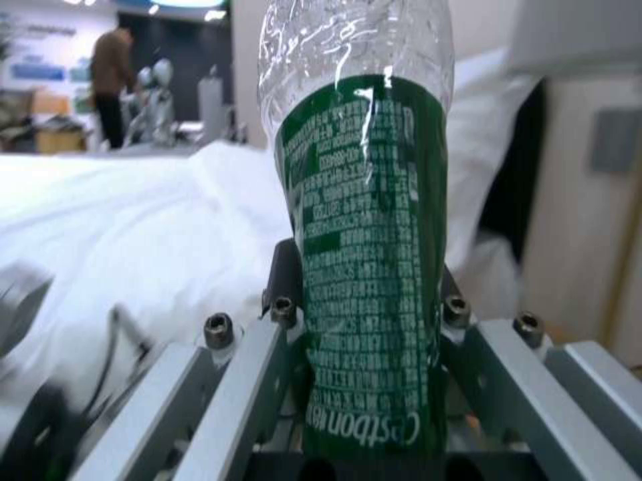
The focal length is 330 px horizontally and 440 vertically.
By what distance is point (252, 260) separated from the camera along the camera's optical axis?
516mm

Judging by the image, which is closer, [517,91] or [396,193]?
[396,193]

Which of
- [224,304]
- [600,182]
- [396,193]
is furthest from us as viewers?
[600,182]

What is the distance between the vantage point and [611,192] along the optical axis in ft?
2.004

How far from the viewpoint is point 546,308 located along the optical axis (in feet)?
2.398

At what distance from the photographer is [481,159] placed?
2.247ft

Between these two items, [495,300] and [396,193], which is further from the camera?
[495,300]

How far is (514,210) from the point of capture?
0.745 meters

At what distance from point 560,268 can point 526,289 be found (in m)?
0.088

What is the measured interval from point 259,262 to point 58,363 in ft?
0.864

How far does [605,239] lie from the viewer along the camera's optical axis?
0.622 m

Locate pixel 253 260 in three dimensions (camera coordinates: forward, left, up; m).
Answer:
(0.515, 0.110, -0.022)

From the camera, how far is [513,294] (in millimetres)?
742

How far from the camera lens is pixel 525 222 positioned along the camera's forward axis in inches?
29.62

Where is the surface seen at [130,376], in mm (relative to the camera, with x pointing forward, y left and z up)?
(405, 243, -128)

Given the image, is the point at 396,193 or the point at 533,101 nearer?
the point at 396,193

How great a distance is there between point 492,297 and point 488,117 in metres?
0.295

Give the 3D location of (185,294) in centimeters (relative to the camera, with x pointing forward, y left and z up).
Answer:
(45.8, 19.4, -5.6)

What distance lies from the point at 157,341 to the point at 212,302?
0.078 meters

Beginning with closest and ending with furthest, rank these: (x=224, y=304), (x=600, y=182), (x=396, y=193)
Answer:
(x=396, y=193) → (x=224, y=304) → (x=600, y=182)

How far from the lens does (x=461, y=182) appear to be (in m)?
0.680

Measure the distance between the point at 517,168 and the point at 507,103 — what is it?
113mm

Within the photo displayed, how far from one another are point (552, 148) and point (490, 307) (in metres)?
0.293
